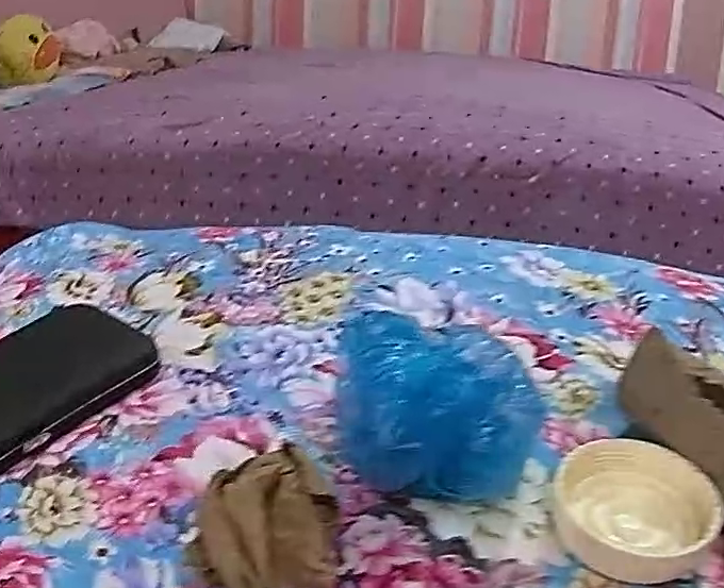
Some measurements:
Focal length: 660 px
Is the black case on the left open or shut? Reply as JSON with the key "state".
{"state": "shut"}
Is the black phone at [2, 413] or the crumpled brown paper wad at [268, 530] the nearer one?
the crumpled brown paper wad
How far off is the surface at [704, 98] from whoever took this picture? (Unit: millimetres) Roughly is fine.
about 1697mm
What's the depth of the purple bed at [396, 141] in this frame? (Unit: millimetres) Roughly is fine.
about 931mm
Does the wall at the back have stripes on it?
Yes, it does.
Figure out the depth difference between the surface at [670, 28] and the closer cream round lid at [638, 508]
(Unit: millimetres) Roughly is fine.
about 2229mm
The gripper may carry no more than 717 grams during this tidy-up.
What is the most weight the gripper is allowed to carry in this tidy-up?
717 grams
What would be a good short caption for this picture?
Assorted items on a floral cloth
